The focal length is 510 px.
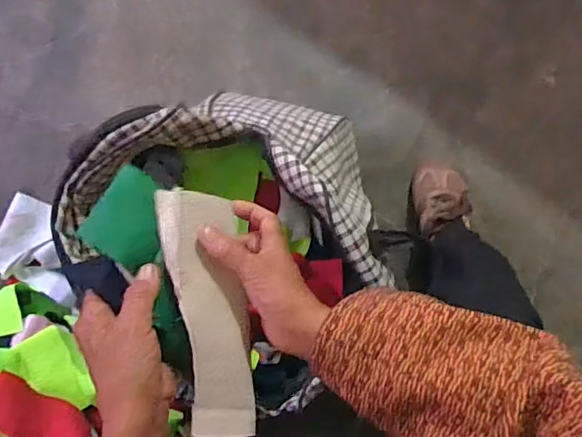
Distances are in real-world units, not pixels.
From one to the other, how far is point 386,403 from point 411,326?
0.209ft

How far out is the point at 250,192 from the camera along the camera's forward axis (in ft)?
2.511

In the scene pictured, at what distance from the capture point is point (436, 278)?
0.655 metres

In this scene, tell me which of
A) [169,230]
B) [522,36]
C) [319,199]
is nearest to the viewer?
[169,230]

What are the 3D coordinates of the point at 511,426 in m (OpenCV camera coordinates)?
(0.152, 0.143, 0.324)

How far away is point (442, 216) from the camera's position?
778mm

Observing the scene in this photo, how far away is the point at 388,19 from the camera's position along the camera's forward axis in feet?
2.762

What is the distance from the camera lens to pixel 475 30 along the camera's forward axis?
859mm

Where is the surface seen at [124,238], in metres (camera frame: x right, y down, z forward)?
(-0.126, 0.017, 0.415)

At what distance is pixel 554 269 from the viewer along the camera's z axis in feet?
2.746

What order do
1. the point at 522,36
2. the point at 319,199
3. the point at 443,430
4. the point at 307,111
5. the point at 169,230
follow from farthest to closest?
the point at 522,36 → the point at 307,111 → the point at 319,199 → the point at 169,230 → the point at 443,430

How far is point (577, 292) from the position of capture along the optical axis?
2.750 feet

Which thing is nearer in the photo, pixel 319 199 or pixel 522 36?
pixel 319 199

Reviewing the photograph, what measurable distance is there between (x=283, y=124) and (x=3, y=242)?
460 mm

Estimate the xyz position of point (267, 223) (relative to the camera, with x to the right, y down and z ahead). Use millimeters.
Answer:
(-19, 5, 464)

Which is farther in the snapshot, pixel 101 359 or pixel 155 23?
pixel 155 23

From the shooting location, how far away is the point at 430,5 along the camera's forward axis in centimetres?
85.2

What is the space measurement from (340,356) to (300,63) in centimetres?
61.1

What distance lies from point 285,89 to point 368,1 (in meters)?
0.190

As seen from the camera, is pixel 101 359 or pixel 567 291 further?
pixel 567 291

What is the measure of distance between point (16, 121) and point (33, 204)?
0.135m

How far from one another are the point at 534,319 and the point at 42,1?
85.7 centimetres

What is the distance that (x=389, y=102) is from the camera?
0.857m
